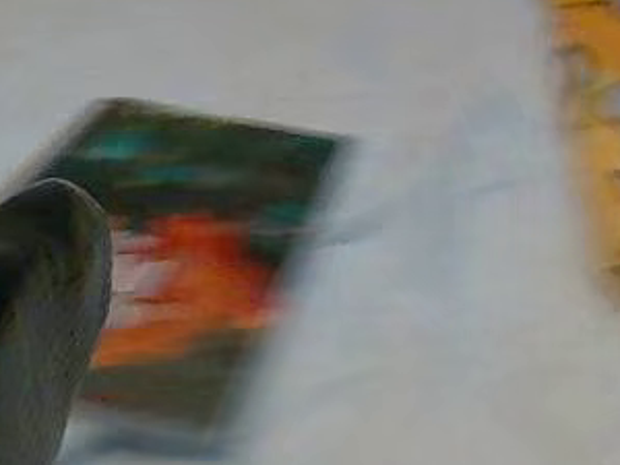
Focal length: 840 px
Would you say the book at [189, 257] lies more than 0.21 m from where the camera is?
yes

Which has the larger distance to the camera, pixel [408, 360] or pixel [571, 244]?
pixel [571, 244]

In terms of distance to the camera, which is greater: pixel [304, 232] or pixel [17, 143]?
pixel [17, 143]

As seen in the photo, which lies farther from the camera: pixel [401, 32] or pixel [418, 317]?
pixel [401, 32]

At what distance from the camera does pixel [226, 73] appear in metres?
0.540

